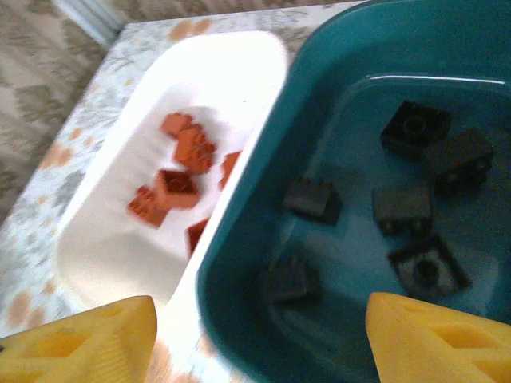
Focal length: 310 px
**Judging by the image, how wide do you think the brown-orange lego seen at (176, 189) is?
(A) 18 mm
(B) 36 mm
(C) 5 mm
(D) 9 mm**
(B)

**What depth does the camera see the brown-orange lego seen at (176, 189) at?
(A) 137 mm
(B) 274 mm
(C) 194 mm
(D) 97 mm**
(B)

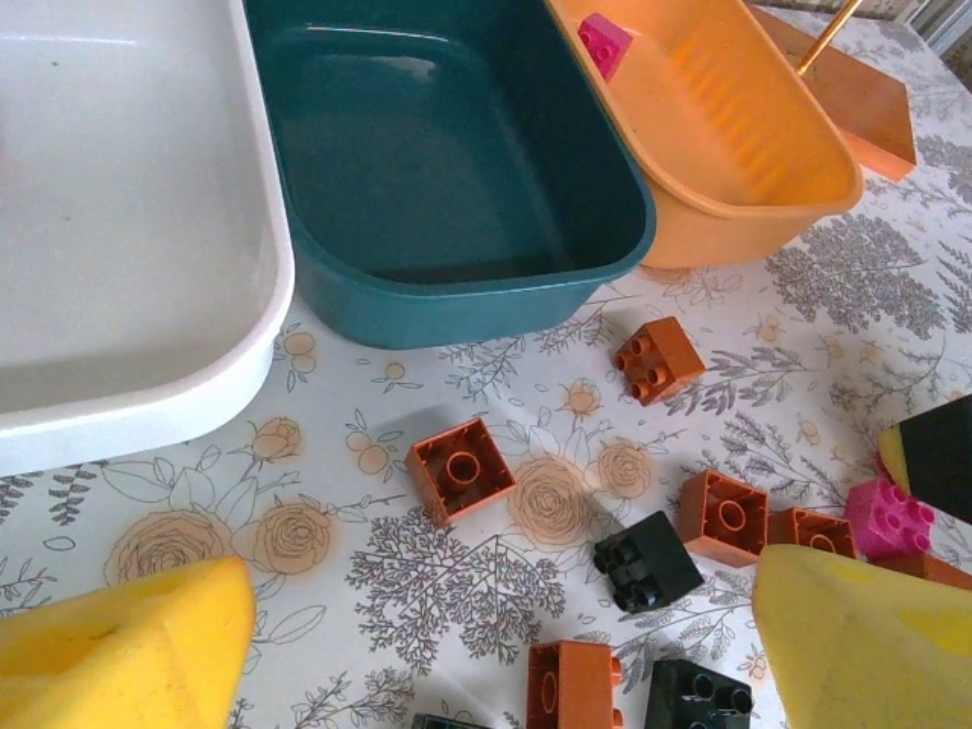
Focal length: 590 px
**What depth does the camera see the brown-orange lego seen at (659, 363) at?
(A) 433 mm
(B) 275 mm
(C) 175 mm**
(B)

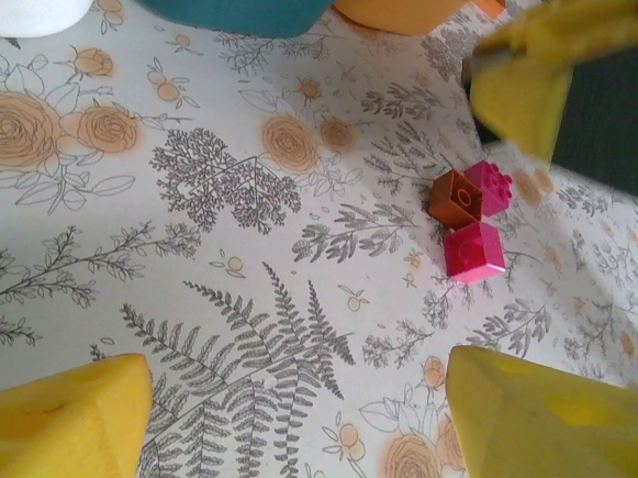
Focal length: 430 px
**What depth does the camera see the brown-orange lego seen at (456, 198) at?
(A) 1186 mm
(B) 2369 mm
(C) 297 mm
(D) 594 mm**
(C)

